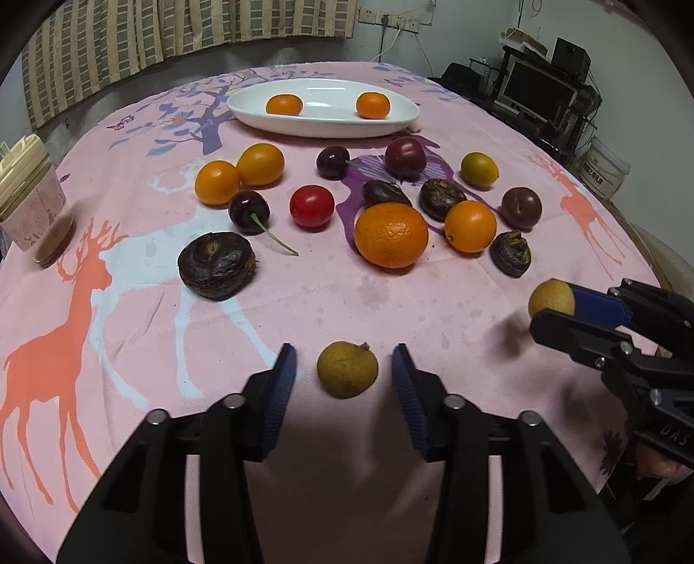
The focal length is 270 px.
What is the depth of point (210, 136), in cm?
25.3
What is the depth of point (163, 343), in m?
0.117
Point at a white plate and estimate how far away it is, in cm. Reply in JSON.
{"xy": [321, 124], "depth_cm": 21.5}
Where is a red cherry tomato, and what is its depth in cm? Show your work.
Location: (312, 204)
Edge pixels: (289, 206), (334, 206)
Size in the image = 334 - 289 = 45 px
Actual size ≈ 2.9 cm
Depth = focal length · actual size / size in the image = 270 · 2.9 / 45 = 17.4 cm
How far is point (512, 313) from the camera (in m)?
0.148
